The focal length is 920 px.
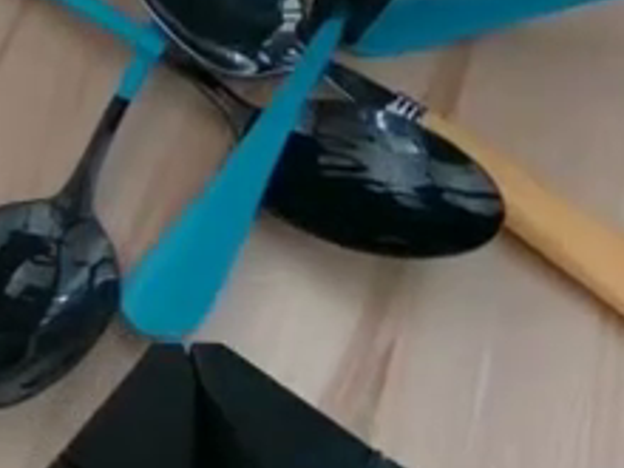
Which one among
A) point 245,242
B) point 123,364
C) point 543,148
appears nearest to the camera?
point 123,364

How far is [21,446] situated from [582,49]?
18.8cm

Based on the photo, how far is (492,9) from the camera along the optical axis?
276 millimetres

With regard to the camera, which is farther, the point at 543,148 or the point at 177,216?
the point at 543,148

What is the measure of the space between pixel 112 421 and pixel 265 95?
0.551ft

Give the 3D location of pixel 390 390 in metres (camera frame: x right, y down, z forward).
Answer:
(0.017, 0.036, 0.226)

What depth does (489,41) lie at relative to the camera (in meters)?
0.273

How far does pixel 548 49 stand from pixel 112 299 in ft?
0.479

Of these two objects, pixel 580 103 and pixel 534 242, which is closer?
pixel 534 242

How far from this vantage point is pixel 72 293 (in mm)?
196

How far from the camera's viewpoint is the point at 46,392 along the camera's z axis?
20.4cm

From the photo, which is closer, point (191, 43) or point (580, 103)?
point (191, 43)

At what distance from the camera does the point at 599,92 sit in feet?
0.902

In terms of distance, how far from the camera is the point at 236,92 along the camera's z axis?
24.1cm

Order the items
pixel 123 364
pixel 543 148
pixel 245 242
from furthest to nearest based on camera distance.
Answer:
pixel 543 148
pixel 245 242
pixel 123 364

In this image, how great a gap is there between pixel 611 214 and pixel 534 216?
2.6 centimetres

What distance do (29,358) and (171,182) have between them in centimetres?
6.7

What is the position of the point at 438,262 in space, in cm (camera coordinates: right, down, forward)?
(2.9, 0.7, 24.2)

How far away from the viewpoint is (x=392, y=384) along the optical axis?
226mm

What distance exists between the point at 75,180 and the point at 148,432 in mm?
153

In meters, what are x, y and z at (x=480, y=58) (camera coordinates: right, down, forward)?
(0.044, -0.048, 0.270)

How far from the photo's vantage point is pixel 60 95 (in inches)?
9.16

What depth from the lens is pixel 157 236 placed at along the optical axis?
22.4cm
